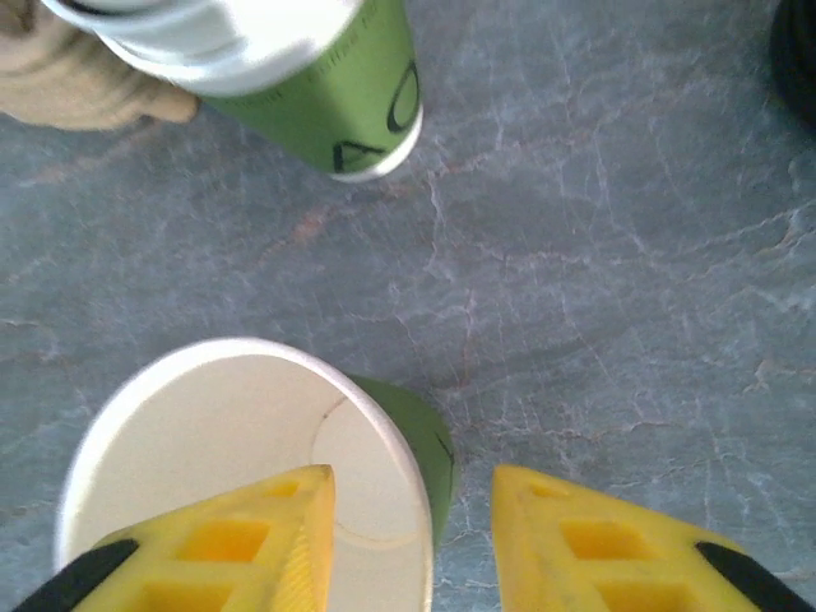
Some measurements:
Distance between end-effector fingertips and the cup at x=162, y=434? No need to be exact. 3 in
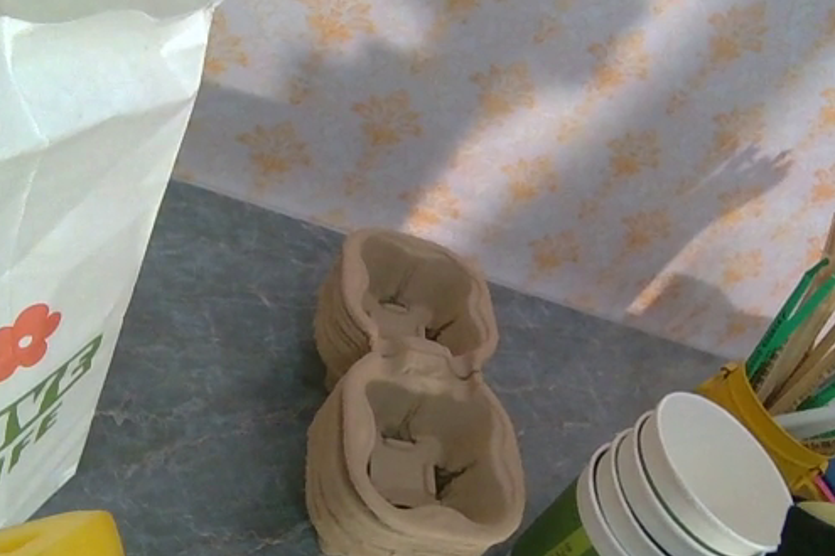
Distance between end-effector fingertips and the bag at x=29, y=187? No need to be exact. 5 in
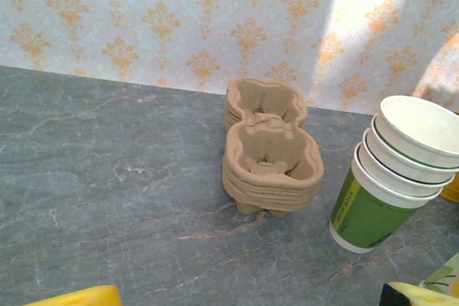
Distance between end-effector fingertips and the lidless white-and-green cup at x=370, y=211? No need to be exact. 9 in
